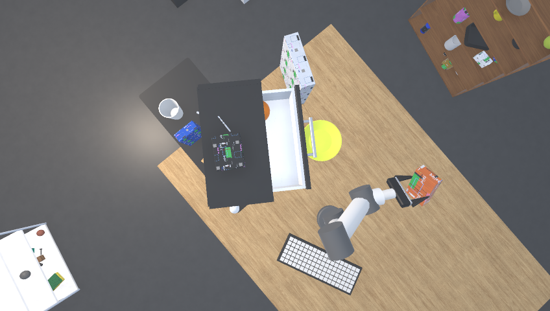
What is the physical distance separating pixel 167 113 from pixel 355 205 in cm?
86.8

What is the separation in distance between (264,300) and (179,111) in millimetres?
1471

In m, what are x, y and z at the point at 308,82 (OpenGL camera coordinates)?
(0.119, 0.259, -0.946)

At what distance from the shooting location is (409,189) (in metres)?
1.136

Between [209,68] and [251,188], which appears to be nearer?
[251,188]

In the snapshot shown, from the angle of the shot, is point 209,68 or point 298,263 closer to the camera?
point 298,263

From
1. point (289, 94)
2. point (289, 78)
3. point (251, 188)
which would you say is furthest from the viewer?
point (289, 78)

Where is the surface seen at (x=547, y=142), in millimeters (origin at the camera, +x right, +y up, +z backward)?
(2086, 97, -2044)

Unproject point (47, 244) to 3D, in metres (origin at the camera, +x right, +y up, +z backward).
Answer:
(-1.575, -0.616, -1.842)

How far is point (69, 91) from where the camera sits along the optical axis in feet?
6.308

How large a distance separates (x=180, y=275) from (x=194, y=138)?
1.219 meters

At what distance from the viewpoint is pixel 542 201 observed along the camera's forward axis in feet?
6.608

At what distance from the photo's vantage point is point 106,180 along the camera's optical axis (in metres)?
1.895

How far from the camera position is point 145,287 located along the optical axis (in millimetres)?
1861

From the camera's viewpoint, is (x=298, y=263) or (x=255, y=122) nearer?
(x=255, y=122)

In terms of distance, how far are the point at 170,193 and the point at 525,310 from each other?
2.053 m

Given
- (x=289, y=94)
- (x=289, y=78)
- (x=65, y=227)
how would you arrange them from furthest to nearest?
(x=65, y=227) → (x=289, y=78) → (x=289, y=94)

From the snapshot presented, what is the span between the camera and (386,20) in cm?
205.3

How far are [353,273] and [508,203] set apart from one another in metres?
1.649

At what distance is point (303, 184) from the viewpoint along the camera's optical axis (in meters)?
0.742

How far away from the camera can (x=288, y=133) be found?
832 mm

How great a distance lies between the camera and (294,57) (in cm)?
95.0

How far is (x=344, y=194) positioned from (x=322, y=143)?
0.250 meters
